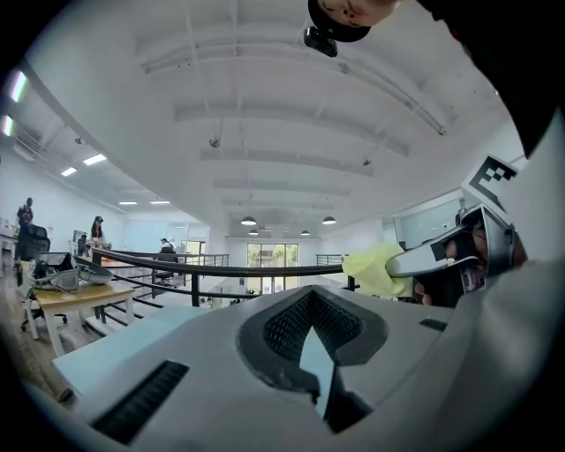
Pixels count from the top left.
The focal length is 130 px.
The estimated depth of the spot at pixel (368, 213) from the camera is 4.59m.
The actual distance between the spot at pixel (313, 215) and the spot at pixel (263, 115) is close to 5.74m.
Measured from the camera, the spot at pixel (352, 191) is 5.43m away.
